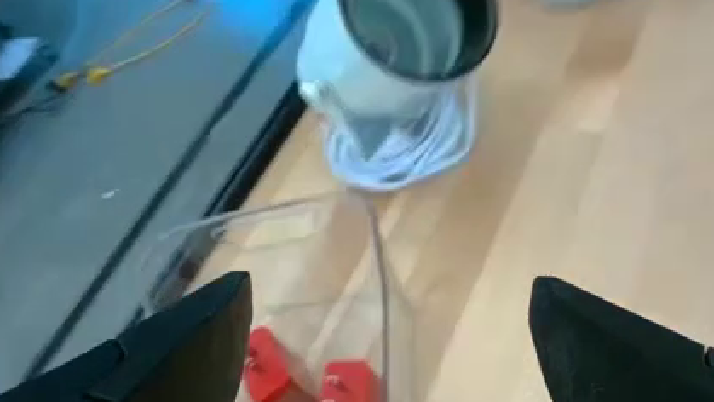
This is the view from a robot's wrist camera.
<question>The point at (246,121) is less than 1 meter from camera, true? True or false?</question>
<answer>false</answer>
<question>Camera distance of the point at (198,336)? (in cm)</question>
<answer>7.7</answer>
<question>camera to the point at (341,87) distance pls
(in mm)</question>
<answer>387</answer>
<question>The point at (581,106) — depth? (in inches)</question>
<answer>17.6</answer>
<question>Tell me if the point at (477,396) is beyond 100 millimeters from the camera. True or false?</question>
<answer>true</answer>
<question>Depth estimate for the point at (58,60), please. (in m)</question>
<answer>3.049</answer>
